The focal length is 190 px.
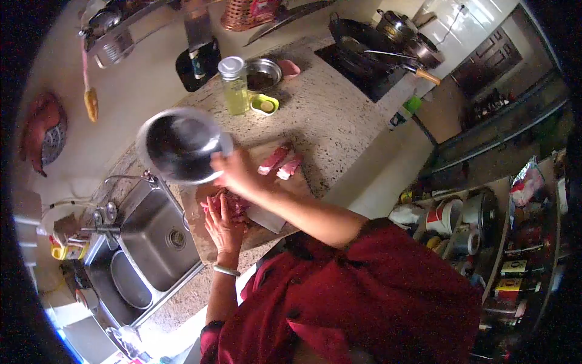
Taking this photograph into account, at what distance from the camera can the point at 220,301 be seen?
1.030 feet

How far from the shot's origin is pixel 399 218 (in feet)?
3.70

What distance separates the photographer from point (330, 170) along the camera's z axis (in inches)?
24.36

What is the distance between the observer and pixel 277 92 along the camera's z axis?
2.167 feet

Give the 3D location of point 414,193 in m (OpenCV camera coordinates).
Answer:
(0.899, 0.155, 1.188)

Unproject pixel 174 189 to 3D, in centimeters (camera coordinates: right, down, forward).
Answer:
(-39.2, 5.3, 51.5)

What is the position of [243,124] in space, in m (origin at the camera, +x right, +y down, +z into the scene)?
(-0.179, -0.169, 0.612)

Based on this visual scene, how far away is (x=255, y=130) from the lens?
61.5 cm

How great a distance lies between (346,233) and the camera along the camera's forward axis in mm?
301

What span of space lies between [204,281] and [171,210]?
335 mm

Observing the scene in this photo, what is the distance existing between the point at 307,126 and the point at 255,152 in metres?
0.21

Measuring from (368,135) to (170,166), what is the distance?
660mm

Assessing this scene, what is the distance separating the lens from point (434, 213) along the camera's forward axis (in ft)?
2.77

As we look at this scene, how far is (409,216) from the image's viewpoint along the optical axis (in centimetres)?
104.8

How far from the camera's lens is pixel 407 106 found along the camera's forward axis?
4.549ft
